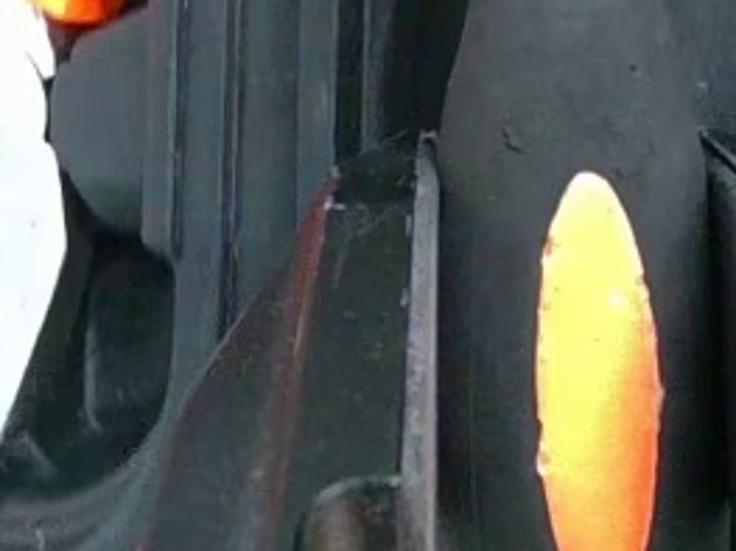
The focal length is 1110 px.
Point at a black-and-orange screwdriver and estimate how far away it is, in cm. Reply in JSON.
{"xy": [561, 275], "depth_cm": 7.6}
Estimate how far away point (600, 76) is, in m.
0.079
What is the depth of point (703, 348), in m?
0.079
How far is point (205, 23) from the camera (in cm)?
10.0
